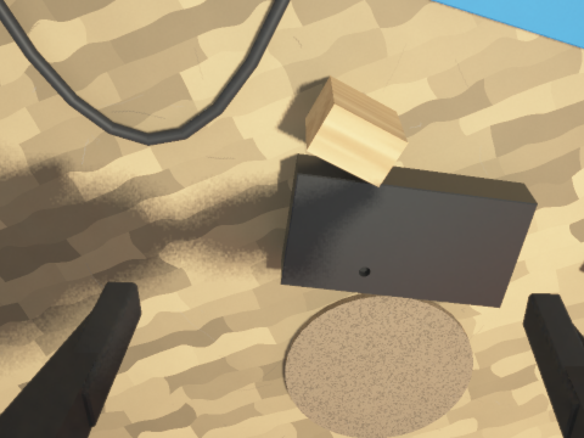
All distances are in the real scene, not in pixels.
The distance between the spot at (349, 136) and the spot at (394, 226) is 5 centimetres.
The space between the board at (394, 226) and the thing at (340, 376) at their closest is 1 centimetre.
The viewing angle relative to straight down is 30°.
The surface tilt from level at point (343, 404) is 0°.
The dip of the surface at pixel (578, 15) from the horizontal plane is 0°.
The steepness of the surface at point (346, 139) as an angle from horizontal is 0°.
